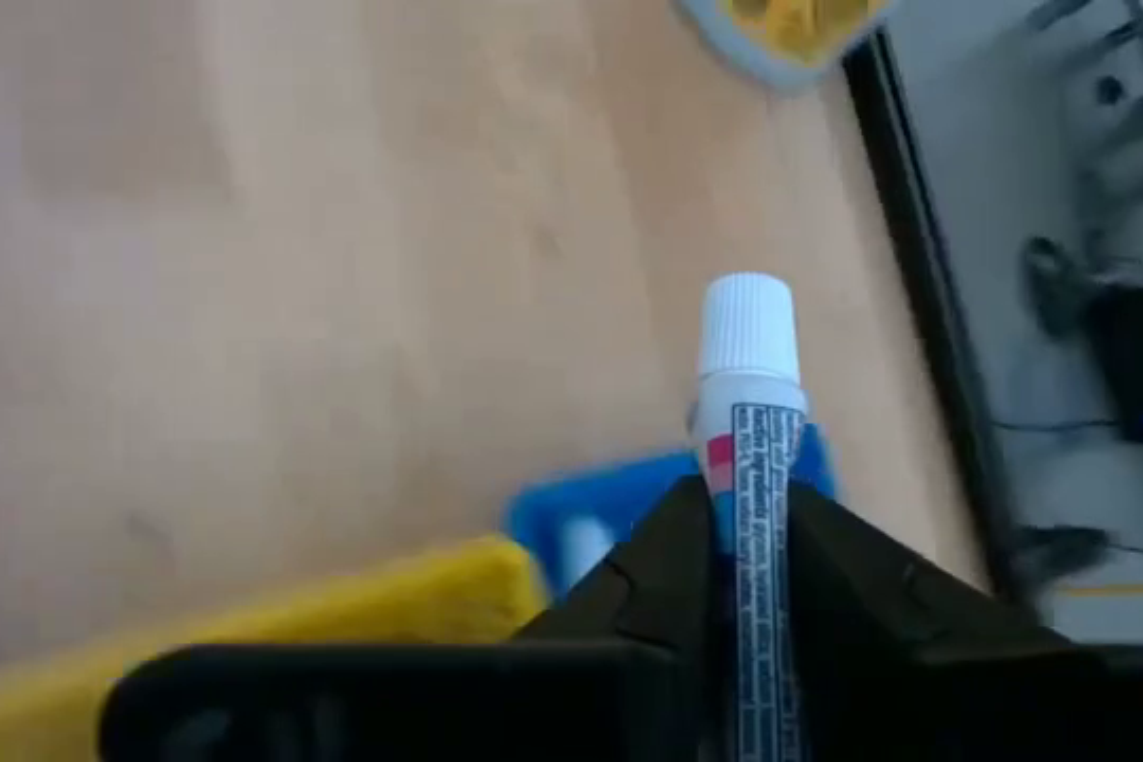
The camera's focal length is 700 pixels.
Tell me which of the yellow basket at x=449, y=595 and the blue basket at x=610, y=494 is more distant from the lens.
The blue basket is farther.
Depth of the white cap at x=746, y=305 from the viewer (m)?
Looks like 0.106m.
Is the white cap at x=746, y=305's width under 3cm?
Yep
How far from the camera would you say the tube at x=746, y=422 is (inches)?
The tube at x=746, y=422 sits about 3.7in away.
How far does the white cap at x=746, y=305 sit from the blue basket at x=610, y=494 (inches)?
Around 4.9in.
